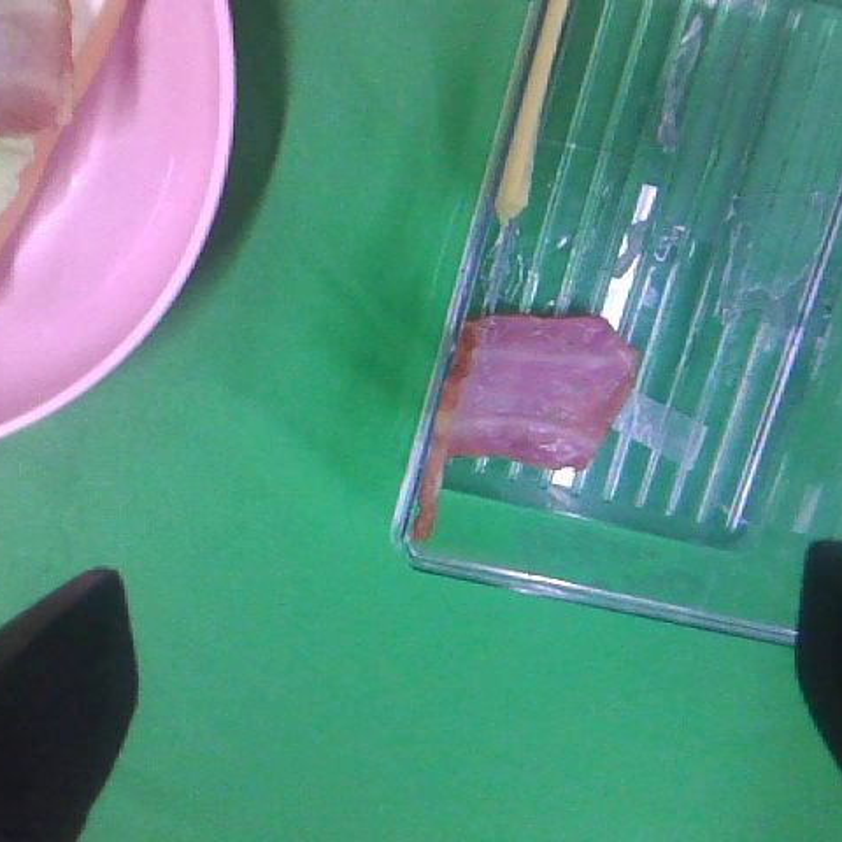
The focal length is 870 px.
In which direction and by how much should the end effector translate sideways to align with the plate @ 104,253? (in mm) Left 94 mm.
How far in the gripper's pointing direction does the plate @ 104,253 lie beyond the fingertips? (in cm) 14.4 cm.
